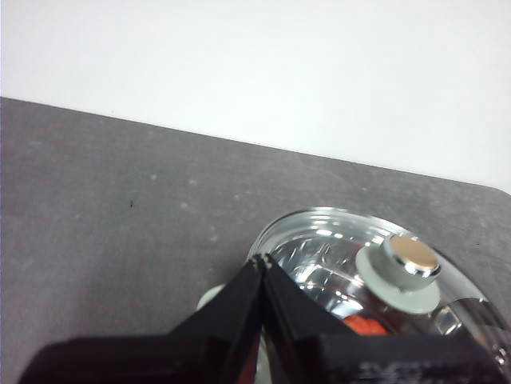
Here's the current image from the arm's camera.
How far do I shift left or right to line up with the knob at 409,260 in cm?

right by 10.8

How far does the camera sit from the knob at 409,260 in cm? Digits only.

27.0

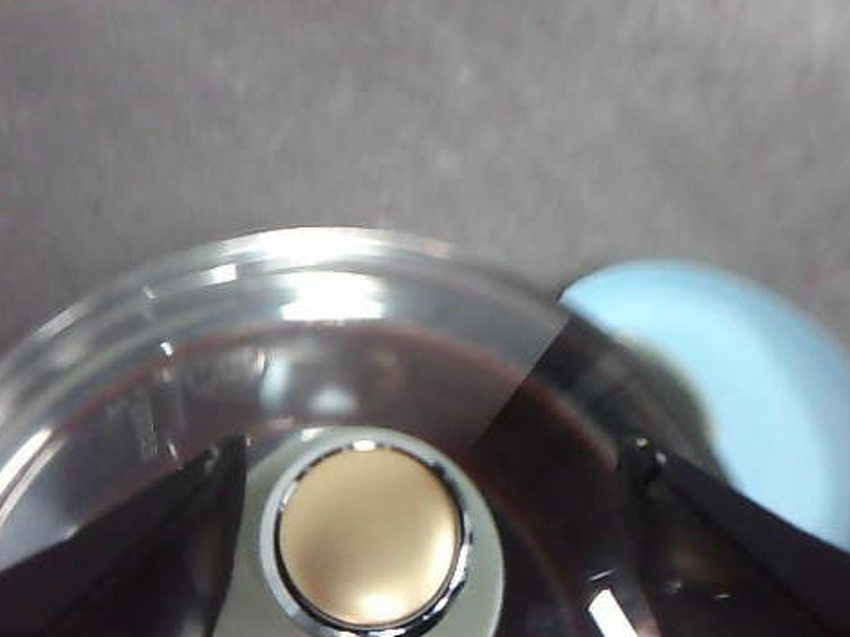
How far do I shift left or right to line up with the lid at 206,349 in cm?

left by 7.7

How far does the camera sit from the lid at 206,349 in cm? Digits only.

27.5

